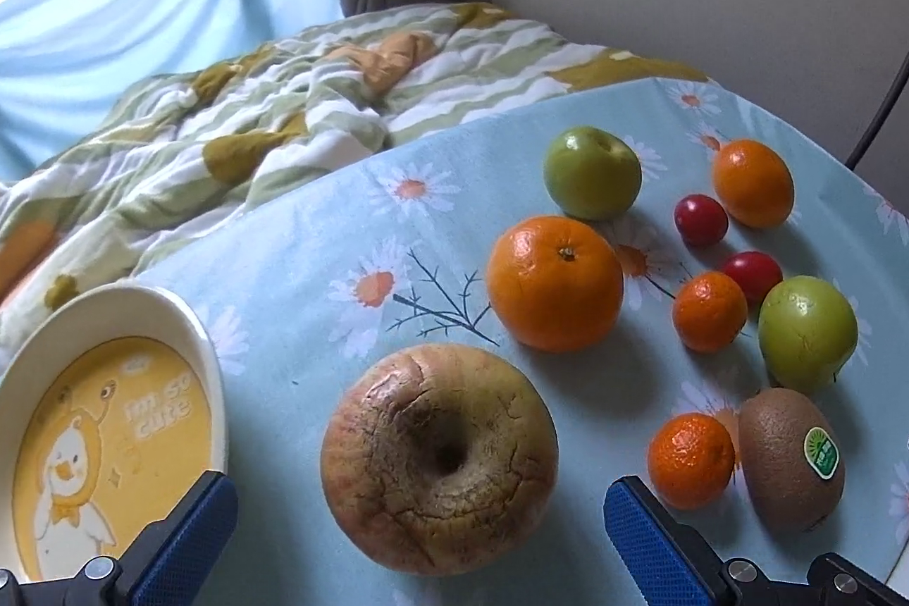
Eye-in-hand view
width across the wrinkled brown apple: 6.6 cm
real distance the cream plate at 103,421 to the wrinkled brown apple at 440,454: 18.6 cm
deeper object, the wrinkled brown apple vs the cream plate: The cream plate
